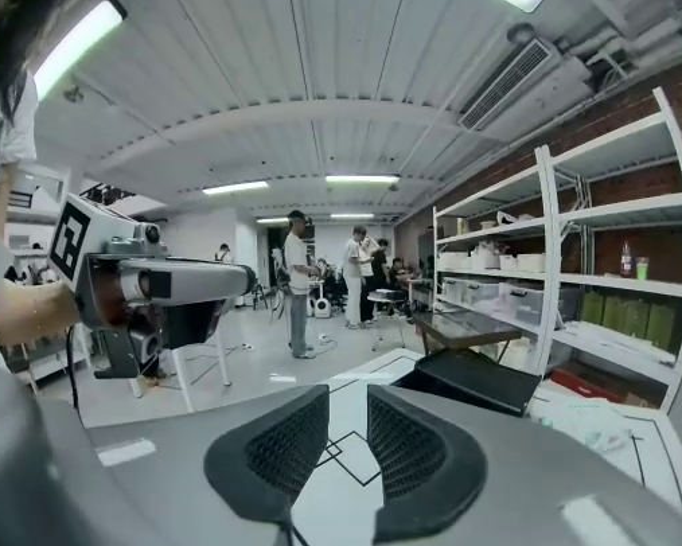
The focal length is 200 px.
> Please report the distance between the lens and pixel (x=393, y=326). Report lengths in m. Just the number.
3.47
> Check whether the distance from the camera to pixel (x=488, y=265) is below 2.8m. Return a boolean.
true
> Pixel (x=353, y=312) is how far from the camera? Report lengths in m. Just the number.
3.58
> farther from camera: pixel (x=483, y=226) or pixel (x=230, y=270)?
pixel (x=483, y=226)
